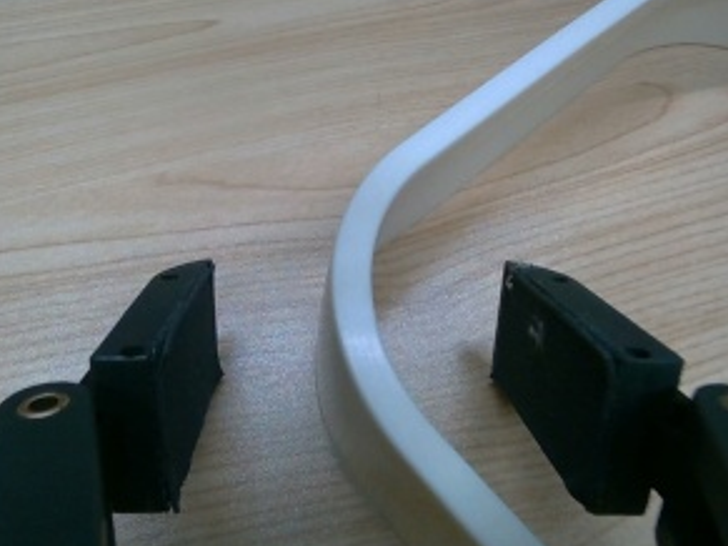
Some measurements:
Less than 100 mm from the camera: is that where the point at [626, 489] is? Yes or no? -> yes
Less than 300 mm from the camera: is that where the point at [409, 6] is? Yes or no? -> yes
Less than 40 mm from the camera: is that where the point at [509, 336] is? Yes or no? -> no
Less than 80 mm from the camera: is that where the point at [41, 3] is? Yes or no? -> no
Less than 100 mm from the camera: is that where the point at [671, 151] is? Yes or no? -> no
